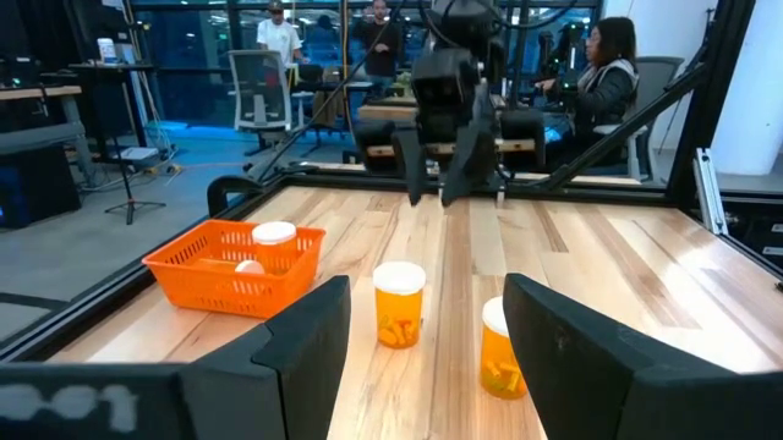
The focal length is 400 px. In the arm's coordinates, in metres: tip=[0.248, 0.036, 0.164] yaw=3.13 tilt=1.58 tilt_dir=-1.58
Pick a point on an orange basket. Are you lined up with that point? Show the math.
Orange basket: pixel (222, 240)
Where the gripper would land if lowered vertically: below the image
Offset right in the image ≈ -0.214 m
Offset up in the image ≈ 0.336 m
Image right, in the arm's axes = (cos(yaw), sin(yaw)) = (cos(3.13), sin(3.13)) = (-1.000, 0.012)
Image up, in the arm's axes = (-sin(yaw), cos(yaw)) = (-0.012, -1.000)
Move = offset right * image right + offset up * image up = -0.214 * (-1.000, 0.012) + 0.336 * (-0.012, -1.000) = (0.210, -0.339) m
New position = tip + move = (0.248, 0.036) + (0.210, -0.339) = (0.458, -0.303) m
Distance to move = sqrt(0.210^2 + (-0.339)^2) = 0.399 m
Lined up (within 0.02 m)? 0.399 >= 0.02, so no
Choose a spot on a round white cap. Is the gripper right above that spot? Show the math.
Round white cap: pixel (493, 315)
Where the gripper would land if lowered vertically: below the image
Offset right in the image ≈ 0.062 m
Offset up in the image ≈ 0.153 m
Image right, in the arm's axes = (cos(yaw), sin(yaw)) = (cos(3.13), sin(3.13)) = (-1.000, 0.012)
Image up, in the arm's axes = (-sin(yaw), cos(yaw)) = (-0.012, -1.000)
Move = offset right * image right + offset up * image up = 0.062 * (-1.000, 0.012) + 0.153 * (-0.012, -1.000) = (-0.064, -0.152) m
New position = tip + move = (0.248, 0.036) + (-0.064, -0.152) = (0.184, -0.116) m
Distance to move = sqrt((-0.064)^2 + (-0.152)^2) = 0.165 m
Lined up (within 0.02 m)? 0.165 >= 0.02, so no
